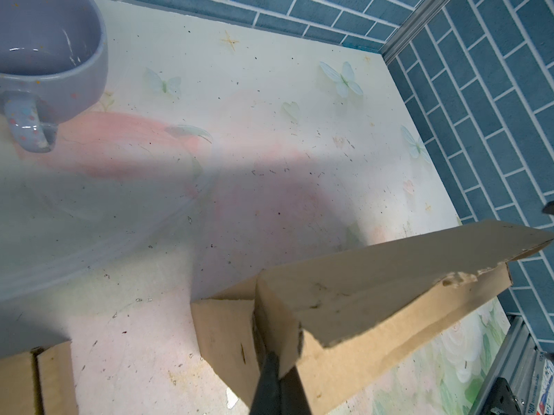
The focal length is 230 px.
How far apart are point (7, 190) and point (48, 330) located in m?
0.12

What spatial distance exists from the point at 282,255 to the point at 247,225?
0.195 ft

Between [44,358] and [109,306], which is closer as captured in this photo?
[44,358]

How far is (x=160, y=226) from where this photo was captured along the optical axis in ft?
0.81

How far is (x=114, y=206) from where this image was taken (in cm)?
23.2

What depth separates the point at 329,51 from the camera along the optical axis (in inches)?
20.95

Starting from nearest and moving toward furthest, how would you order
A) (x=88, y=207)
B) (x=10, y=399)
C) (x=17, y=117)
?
(x=10, y=399) < (x=17, y=117) < (x=88, y=207)

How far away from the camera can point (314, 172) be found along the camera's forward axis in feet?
1.26

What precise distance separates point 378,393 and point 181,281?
29.6 centimetres

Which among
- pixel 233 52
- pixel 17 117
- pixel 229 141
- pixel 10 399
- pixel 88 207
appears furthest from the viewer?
pixel 233 52

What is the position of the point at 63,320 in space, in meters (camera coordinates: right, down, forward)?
(-0.176, 0.087, 0.185)

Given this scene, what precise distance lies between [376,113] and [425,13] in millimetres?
291

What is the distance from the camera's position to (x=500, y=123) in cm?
54.5

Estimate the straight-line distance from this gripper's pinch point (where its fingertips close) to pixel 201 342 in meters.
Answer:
0.15

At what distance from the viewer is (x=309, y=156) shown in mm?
390

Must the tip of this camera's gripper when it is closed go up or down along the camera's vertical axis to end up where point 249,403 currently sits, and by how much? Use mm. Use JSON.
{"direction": "down", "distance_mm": 43}

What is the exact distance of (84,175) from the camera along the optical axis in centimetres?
23.0

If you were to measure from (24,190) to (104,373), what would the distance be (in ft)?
0.54

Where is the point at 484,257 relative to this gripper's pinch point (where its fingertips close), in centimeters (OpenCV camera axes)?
(13.1, -2.9, 5.4)

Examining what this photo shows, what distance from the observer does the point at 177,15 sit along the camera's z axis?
359 millimetres

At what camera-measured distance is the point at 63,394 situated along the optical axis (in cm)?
13.9

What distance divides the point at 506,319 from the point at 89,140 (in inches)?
33.37

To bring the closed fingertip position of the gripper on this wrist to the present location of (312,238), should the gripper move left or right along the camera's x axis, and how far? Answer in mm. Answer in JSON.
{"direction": "right", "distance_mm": 52}

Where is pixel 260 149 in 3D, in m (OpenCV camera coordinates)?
(-0.025, -0.076, 0.345)

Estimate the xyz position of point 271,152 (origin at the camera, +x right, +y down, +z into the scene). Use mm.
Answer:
(-9, -74, 354)

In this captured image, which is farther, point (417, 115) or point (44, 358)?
point (417, 115)
